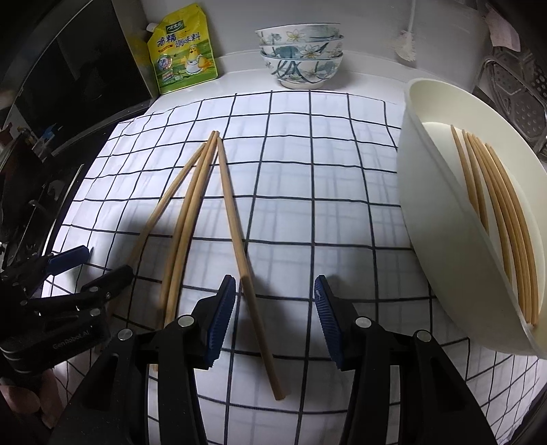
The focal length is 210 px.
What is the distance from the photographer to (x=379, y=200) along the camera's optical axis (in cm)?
16.0

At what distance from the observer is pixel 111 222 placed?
0.174m

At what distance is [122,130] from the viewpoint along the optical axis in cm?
24.0

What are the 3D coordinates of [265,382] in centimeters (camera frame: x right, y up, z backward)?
(-0.6, -9.4, -10.8)

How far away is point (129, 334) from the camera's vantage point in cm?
6.2

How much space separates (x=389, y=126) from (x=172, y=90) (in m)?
0.382

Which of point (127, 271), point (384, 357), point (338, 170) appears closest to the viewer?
point (384, 357)

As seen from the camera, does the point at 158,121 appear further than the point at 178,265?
Yes

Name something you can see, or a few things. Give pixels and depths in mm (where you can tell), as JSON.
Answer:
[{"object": "cream oval tray", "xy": [410, 153], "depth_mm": 109}, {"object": "yellow seasoning bag", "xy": [181, 51]}]

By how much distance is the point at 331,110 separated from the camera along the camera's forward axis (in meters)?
0.209

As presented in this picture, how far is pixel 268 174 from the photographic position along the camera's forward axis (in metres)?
0.179

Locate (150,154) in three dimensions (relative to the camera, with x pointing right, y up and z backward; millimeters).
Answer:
(-152, 95, -212)

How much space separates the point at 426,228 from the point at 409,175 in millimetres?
38

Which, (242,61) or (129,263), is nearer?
(129,263)

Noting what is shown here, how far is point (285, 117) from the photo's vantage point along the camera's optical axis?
210mm

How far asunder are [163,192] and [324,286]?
0.169m

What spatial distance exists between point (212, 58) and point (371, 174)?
0.345 m

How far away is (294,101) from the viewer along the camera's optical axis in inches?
8.43
